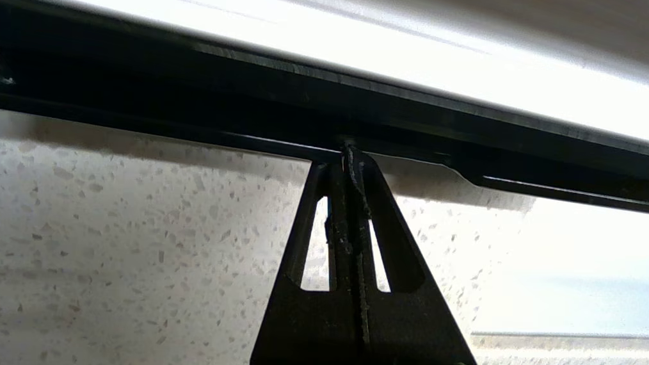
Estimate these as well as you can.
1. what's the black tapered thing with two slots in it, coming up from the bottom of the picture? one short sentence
it looks like the robot's or hand-held gripper's fingers.
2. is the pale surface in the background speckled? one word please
yes
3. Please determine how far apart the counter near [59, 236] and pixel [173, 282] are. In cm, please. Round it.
5 cm
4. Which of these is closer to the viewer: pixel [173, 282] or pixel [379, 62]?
pixel [379, 62]
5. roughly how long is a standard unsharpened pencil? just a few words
about 19 cm (7.5 inches)
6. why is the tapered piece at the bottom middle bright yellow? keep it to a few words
it's not yellow, it's black
